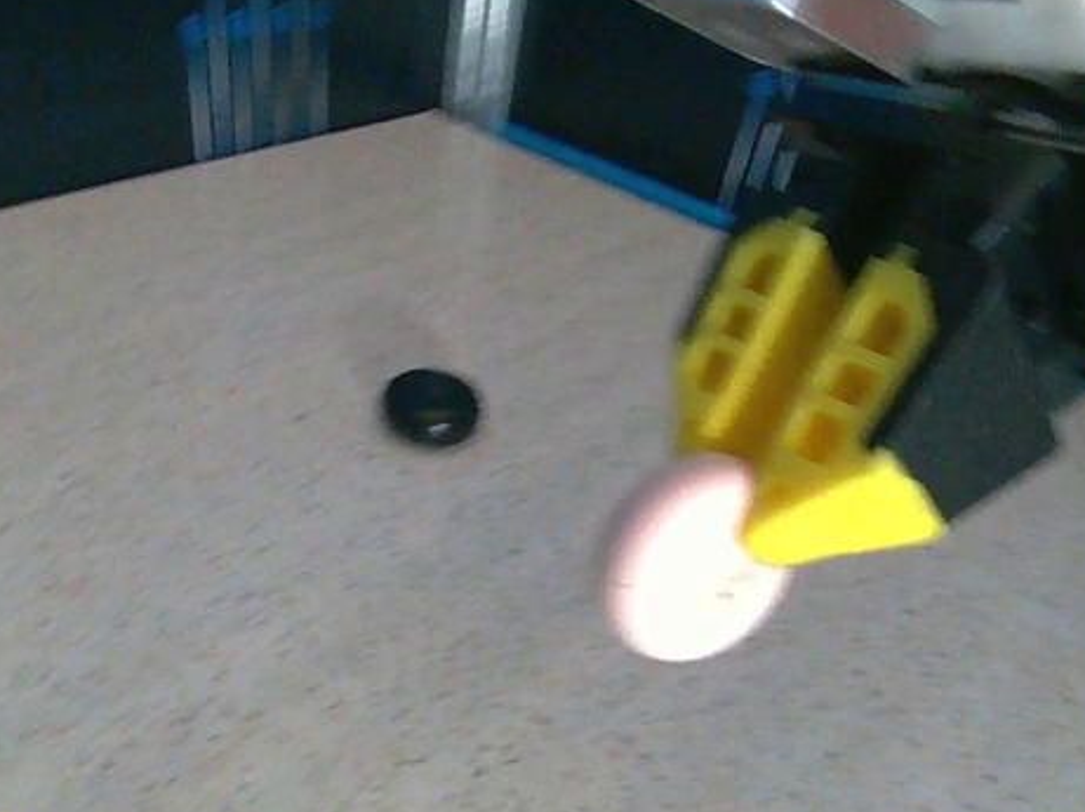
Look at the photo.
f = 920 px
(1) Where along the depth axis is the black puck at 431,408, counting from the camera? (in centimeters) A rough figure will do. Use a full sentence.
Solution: From the lens, the black puck at 431,408 is about 43 cm away.
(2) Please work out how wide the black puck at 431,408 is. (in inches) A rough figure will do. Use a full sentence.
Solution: The breadth of the black puck at 431,408 is about 2 in.
